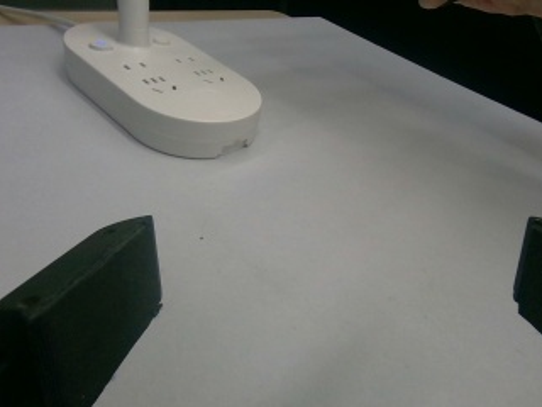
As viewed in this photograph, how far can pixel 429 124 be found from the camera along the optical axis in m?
0.40

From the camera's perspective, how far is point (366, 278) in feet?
0.69

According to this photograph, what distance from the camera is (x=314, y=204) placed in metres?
0.25

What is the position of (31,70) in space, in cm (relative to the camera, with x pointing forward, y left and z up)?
(30.1, 18.5, 10.3)

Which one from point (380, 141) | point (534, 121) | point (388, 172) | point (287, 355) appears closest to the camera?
point (287, 355)

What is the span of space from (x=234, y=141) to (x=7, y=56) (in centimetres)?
20.1

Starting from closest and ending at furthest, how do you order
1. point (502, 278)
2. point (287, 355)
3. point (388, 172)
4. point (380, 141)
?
point (287, 355), point (502, 278), point (388, 172), point (380, 141)

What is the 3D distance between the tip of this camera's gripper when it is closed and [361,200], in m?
0.16

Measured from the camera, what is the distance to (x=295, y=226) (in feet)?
0.75

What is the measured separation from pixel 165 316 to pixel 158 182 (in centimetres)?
9.4

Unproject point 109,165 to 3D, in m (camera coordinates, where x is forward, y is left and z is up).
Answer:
(0.237, 0.100, 0.024)

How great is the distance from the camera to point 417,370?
0.561ft

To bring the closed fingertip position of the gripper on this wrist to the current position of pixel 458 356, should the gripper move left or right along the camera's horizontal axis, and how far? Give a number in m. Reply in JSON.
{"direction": "right", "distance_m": 0.077}

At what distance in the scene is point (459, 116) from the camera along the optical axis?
17.24 inches

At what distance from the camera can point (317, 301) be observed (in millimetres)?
191

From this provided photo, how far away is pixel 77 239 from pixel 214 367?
95 mm

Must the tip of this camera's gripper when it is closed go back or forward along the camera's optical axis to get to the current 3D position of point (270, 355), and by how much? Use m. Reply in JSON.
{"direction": "forward", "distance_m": 0.052}

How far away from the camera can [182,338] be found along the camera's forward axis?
16.3 cm

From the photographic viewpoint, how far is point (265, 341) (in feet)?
0.55

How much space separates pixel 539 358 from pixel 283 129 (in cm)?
24.0

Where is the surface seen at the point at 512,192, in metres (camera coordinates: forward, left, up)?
(0.323, -0.225, 0.010)

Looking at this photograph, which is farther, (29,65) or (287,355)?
(29,65)

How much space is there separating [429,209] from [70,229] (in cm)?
23.7

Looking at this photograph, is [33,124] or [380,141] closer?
[33,124]

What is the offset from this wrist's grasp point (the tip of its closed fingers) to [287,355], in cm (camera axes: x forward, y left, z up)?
(5.3, 1.2, -6.1)

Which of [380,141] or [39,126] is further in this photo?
[380,141]

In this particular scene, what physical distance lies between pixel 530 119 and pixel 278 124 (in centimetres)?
40.5
